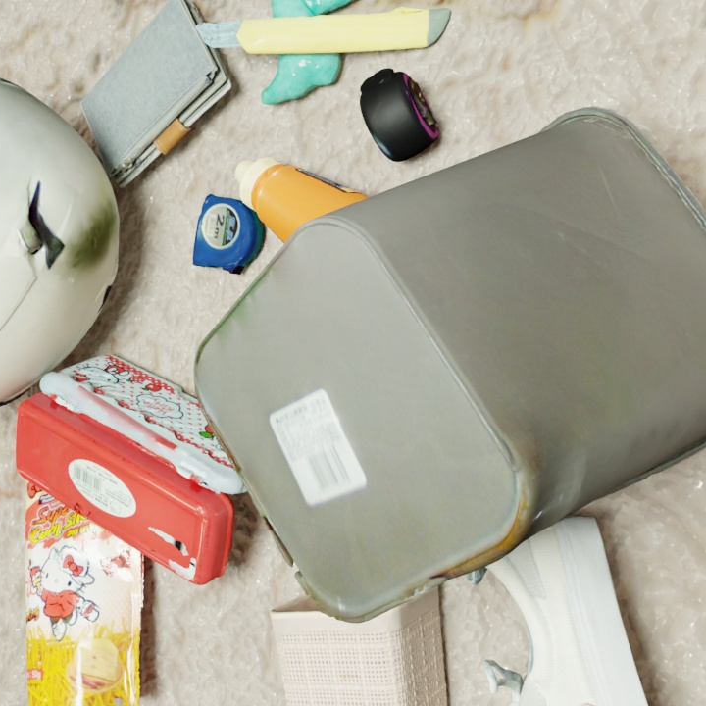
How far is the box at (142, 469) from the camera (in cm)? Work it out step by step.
Edges: (17, 409), (232, 545)
Real span ≈ 19.3 cm
Apparent span = √((232 − 17)² + (545 − 409)²) = 254 px
Focal length ≈ 900 px
Distance from the camera = focal length × real span ÷ apparent span = 900 × 19.3 ÷ 254 = 68.4 cm
